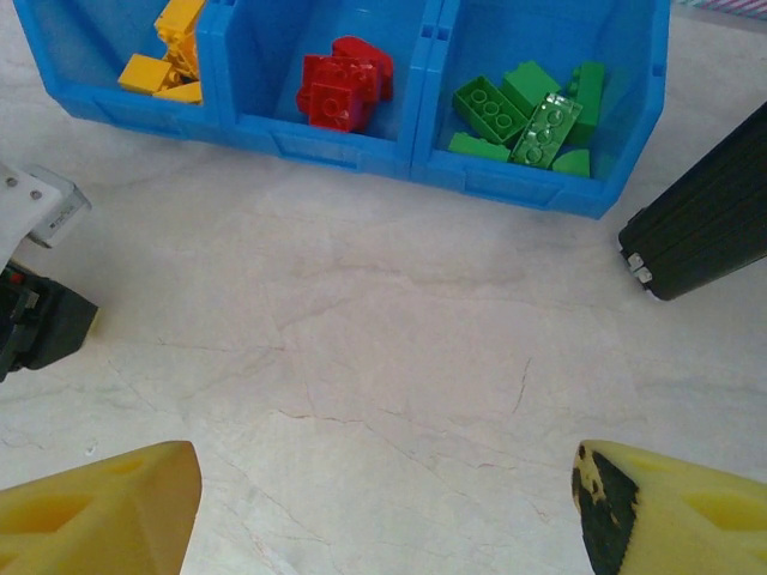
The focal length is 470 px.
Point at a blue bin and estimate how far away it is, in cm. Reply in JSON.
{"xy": [494, 35], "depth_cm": 44.9}
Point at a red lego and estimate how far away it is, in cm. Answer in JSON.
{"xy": [350, 47], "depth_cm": 41.0}
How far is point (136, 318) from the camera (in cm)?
38.0
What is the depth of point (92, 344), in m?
0.374
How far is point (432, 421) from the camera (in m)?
0.349
